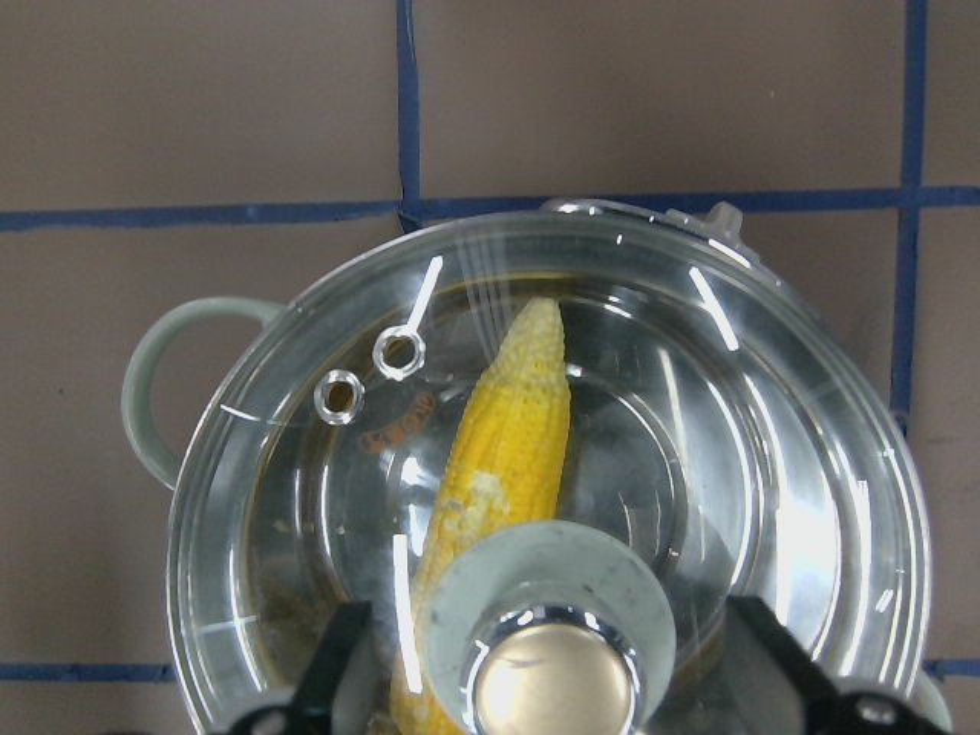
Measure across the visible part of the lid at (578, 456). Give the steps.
True span ≈ 22.9 cm
Opposite edges: (181, 475), (902, 441)
Apparent span = √((902 - 181)² + (475 - 441)²) = 722 px
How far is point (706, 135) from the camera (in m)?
0.342
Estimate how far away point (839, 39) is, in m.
0.335
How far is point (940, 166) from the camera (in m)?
0.339
